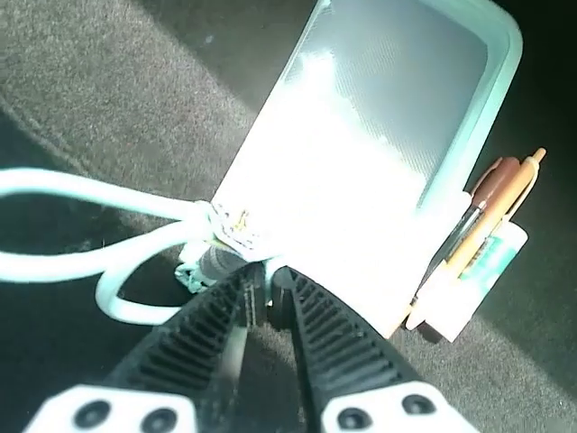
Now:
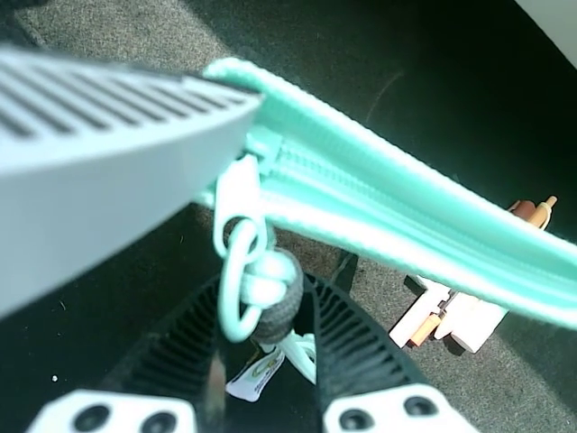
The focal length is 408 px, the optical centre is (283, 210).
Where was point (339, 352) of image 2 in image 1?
on the gripper
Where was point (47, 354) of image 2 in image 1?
out of view
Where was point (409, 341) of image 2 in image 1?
hidden
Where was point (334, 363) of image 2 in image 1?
on the gripper
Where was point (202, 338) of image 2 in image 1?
on the gripper
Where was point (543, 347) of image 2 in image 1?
[531, 324]
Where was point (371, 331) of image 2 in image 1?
on the gripper
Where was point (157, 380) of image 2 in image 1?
on the gripper
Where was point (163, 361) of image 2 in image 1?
on the gripper
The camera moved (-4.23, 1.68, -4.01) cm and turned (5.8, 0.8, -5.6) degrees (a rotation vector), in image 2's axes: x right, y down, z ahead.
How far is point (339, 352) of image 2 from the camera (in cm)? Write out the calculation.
Same point in image 1: it moves with the camera, so can't triangulate
Depth ≈ 9.1 cm
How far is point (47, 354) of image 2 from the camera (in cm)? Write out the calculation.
Same point in image 1: out of view, so can't triangulate
Depth ≈ 22.3 cm
